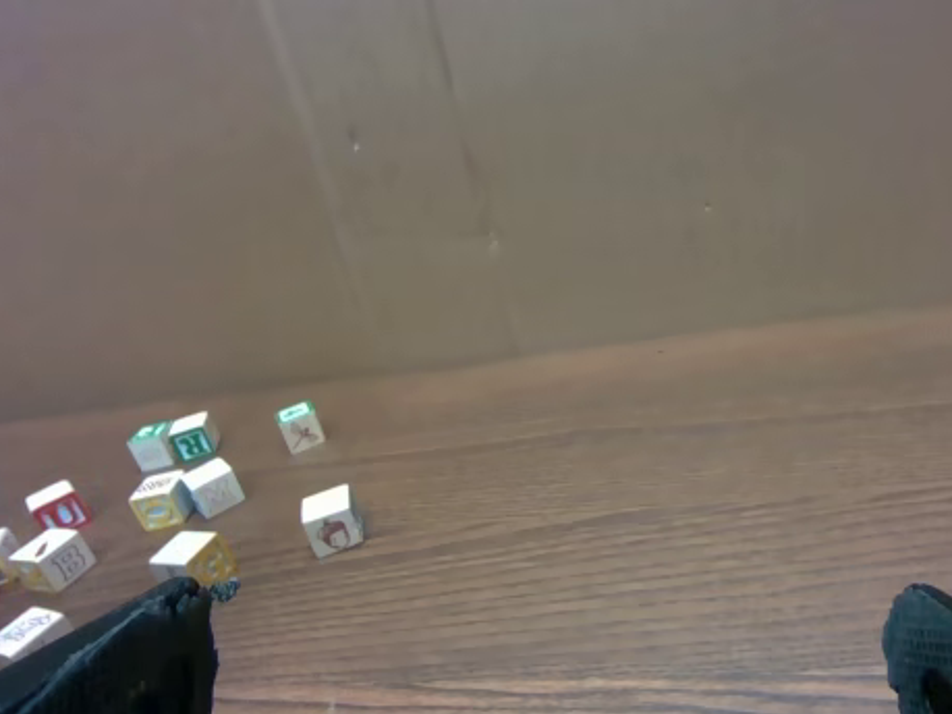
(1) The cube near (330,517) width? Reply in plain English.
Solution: To grasp the cube near (330,517), the gripper must open about 0.034 meters.
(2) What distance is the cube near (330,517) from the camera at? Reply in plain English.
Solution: Relative to the camera, the cube near (330,517) sits at a depth of 0.417 meters.
